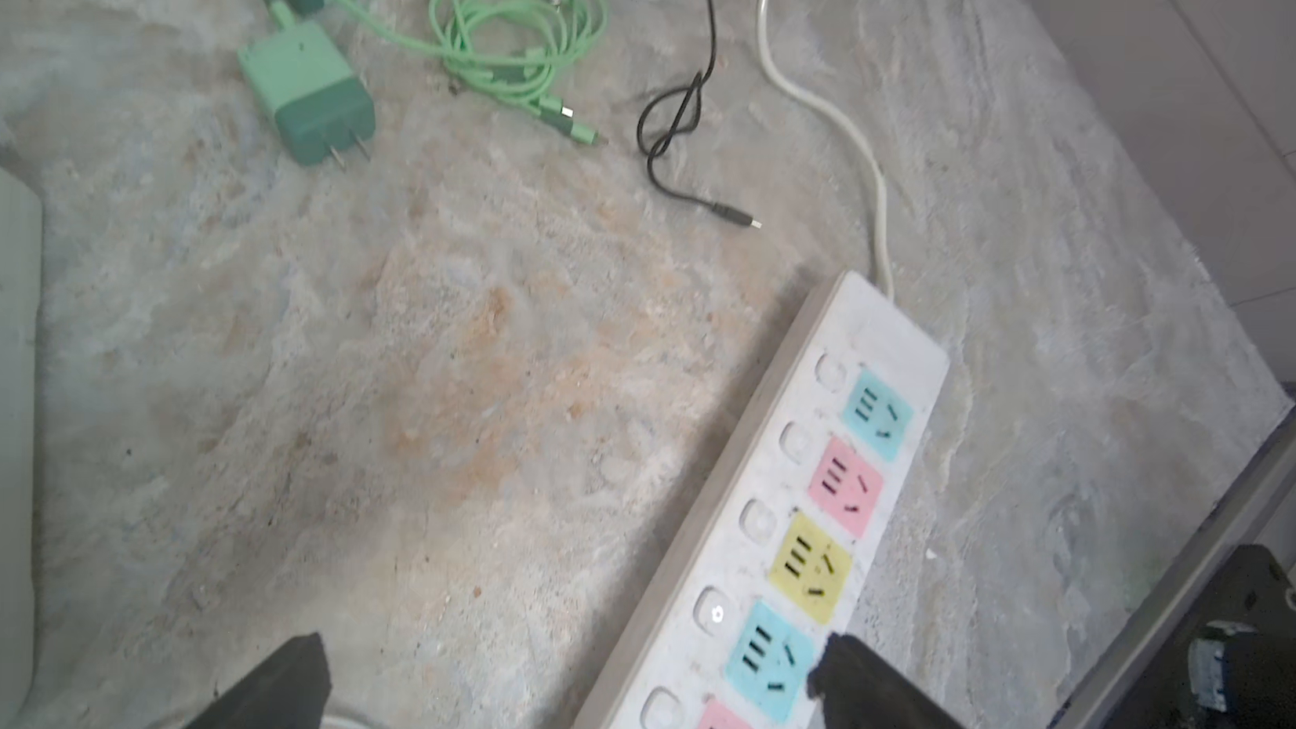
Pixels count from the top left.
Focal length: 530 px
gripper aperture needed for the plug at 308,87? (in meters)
0.042 m
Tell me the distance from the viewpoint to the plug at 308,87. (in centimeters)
23.4 cm
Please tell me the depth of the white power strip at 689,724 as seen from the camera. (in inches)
8.2 in
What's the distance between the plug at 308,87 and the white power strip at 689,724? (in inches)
11.7 in
